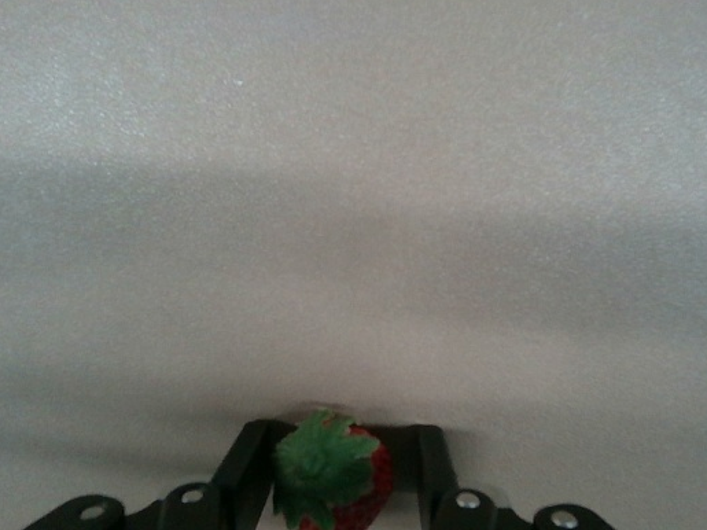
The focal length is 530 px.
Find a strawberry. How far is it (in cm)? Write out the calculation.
Location: (332, 485)
Edges: (288, 527), (366, 431)
Apparent span = √((366 − 288)² + (527 − 431)²) = 124 px
Actual span ≈ 3.2 cm
Depth = focal length × actual span ÷ apparent span = 530 × 3.2 ÷ 124 = 13.7 cm
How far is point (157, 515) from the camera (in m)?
0.116
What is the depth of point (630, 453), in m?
0.149
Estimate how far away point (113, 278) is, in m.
0.147
